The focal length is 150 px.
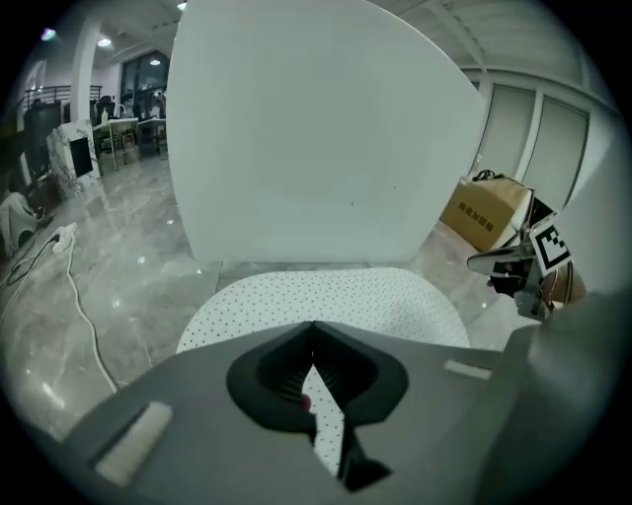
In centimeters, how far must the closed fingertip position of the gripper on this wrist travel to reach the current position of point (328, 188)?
24.1

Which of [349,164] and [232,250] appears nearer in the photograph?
[349,164]

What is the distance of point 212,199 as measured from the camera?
9.49 inches

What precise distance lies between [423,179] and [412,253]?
287 mm

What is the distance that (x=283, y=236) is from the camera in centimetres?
33.2

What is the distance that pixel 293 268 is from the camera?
386mm

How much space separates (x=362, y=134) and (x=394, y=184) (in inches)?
5.32

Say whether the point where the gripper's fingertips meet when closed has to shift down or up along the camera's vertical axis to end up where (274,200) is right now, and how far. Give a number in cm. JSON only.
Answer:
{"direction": "up", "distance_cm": 14.7}

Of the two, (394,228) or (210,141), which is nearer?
(210,141)

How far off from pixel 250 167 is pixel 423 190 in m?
0.401

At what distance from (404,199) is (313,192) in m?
0.232

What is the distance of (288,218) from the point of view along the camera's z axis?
0.997 ft

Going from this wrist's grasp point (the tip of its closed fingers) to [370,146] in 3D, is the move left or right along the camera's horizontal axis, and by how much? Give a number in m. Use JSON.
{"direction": "right", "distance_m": 0.102}

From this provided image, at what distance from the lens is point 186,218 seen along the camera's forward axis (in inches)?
9.80

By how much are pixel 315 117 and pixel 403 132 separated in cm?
17.6

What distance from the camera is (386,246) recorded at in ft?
1.387

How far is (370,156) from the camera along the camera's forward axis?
0.244 m

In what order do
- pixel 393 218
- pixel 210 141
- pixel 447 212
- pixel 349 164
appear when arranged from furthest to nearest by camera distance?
pixel 447 212, pixel 393 218, pixel 349 164, pixel 210 141

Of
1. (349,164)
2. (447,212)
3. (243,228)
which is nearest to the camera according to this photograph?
(349,164)

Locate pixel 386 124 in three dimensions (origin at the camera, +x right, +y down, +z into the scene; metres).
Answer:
(0.137, -0.228, 0.206)

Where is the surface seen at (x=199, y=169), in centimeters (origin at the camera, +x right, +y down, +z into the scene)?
(-18.9, -13.8, 19.9)

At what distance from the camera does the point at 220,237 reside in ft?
0.980

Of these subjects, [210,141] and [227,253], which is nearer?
[210,141]

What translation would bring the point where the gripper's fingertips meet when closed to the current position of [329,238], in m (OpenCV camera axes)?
(0.036, -0.082, 0.251)

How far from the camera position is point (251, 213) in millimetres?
279

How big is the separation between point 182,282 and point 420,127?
0.618 metres

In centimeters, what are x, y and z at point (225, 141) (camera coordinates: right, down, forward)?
(-13.5, -17.1, 18.4)
